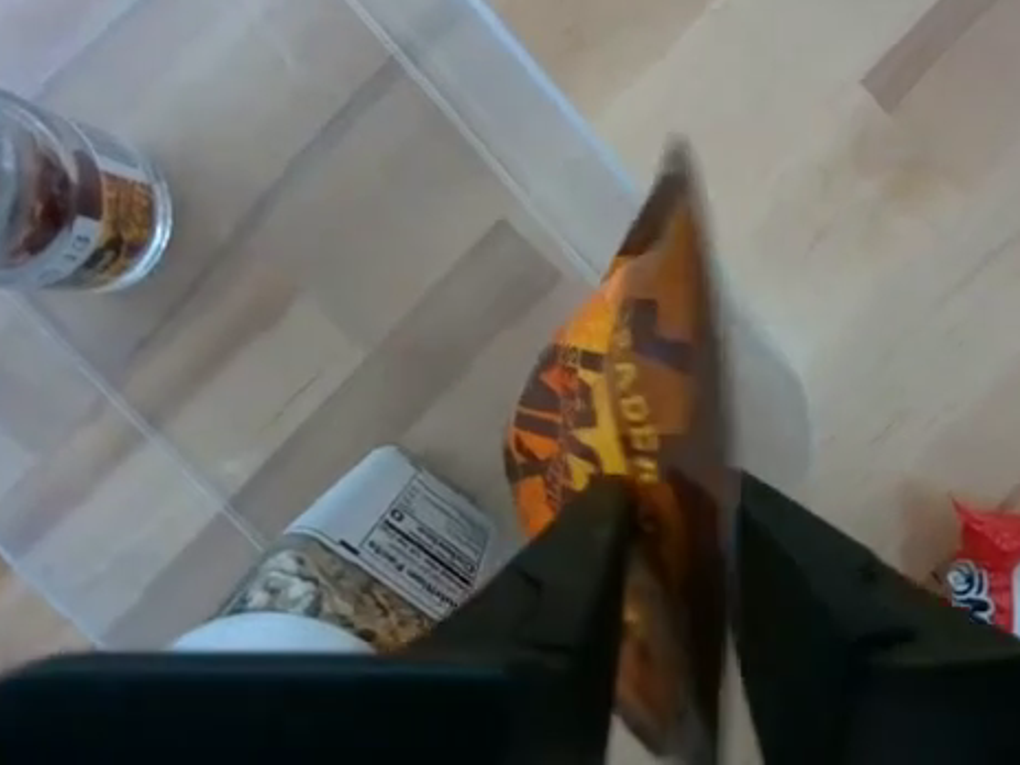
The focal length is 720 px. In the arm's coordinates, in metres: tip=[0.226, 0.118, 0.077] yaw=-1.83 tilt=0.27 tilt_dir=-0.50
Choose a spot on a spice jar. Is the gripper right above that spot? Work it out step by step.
Spice jar: at (31, 196)
Going straight down, the gripper lands at: (672, 500)
Error right in the picture: about -0.119 m
Error up in the picture: about 0.052 m
Picture right, in the arm's axes = (cos(yaw), sin(yaw)) = (cos(-1.83), sin(-1.83)) = (-0.256, -0.967)
Picture up, in the arm's axes = (-sin(yaw), cos(yaw)) = (0.967, -0.256)
Move = error right * picture right + error up * picture up = -0.119 * (-0.256, -0.967) + 0.052 * (0.967, -0.256) = (0.081, 0.102) m
Goal = tip + move = (0.226, 0.118) + (0.081, 0.102) = (0.307, 0.220) m
Length of the move = sqrt(0.081^2 + 0.102^2) = 0.130 m
Lined up (within 0.02 m)? 0.130 >= 0.02, so no
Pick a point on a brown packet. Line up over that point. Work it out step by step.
Brown packet: at (623, 405)
Going straight down, the gripper lands at: (672, 500)
Error right in the picture: about -0.008 m
Error up in the picture: about 0.015 m
Picture right, in the arm's axes = (cos(yaw), sin(yaw)) = (cos(-1.83), sin(-1.83)) = (-0.256, -0.967)
Picture up, in the arm's axes = (-sin(yaw), cos(yaw)) = (0.967, -0.256)
Move = error right * picture right + error up * picture up = -0.008 * (-0.256, -0.967) + 0.015 * (0.967, -0.256) = (0.017, 0.004) m
Goal = tip + move = (0.226, 0.118) + (0.017, 0.004) = (0.243, 0.122) m
Length of the move = sqrt(0.017^2 + 0.004^2) = 0.017 m
Lined up already (within 0.02 m)? 0.017 < 0.02, so yes
